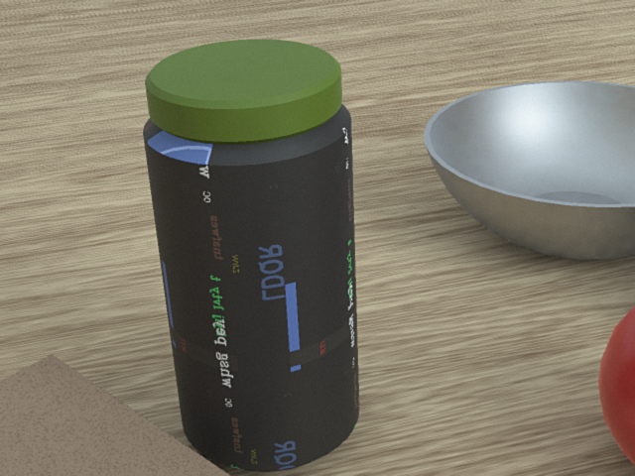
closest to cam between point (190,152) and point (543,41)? point (190,152)
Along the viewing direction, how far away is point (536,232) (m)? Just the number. 0.484
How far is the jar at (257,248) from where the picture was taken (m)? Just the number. 0.336
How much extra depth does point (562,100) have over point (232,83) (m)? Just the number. 0.271
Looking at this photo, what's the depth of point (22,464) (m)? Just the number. 0.369
